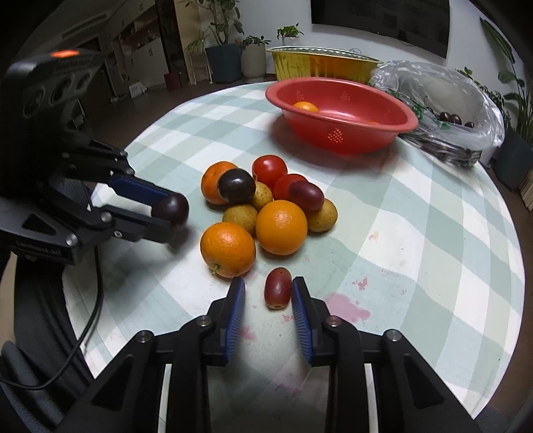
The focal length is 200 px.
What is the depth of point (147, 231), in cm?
11.6
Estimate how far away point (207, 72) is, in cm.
202.2
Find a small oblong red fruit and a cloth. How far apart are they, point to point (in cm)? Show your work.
Small oblong red fruit: pixel (277, 288), depth ≈ 11.7 cm
Cloth: pixel (346, 306), depth ≈ 12.1 cm
Difference across the image ≈ 4.9 cm
Depth difference = 12.1 − 11.7 = 0.4 cm
Distance = √(difference across the image² + depth difference²) = √(4.9² + 0.4²) = 4.9 cm
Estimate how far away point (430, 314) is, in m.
0.107
